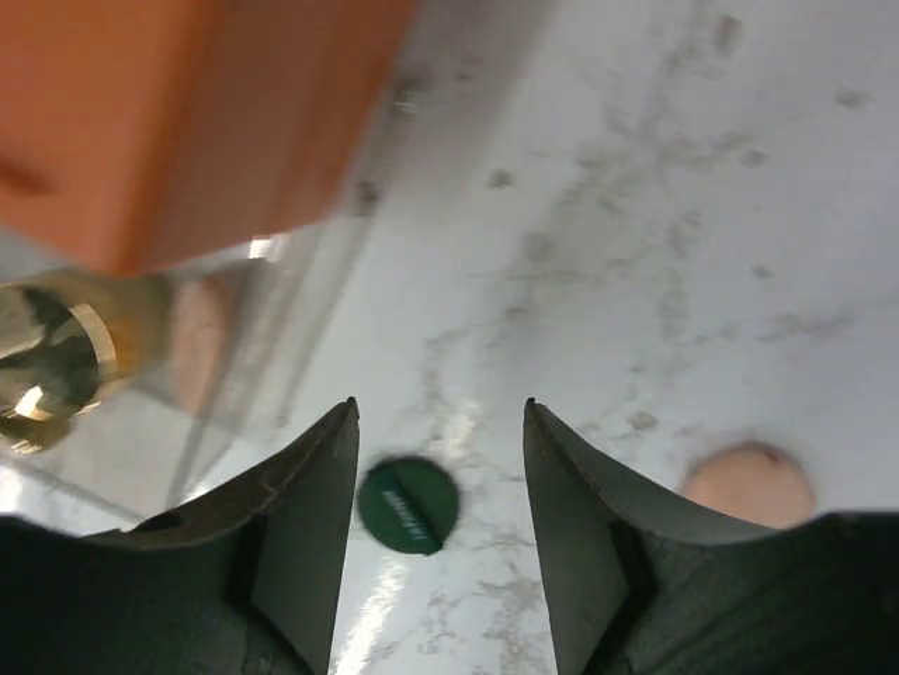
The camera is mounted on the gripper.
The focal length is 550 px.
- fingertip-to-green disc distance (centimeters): 12.7
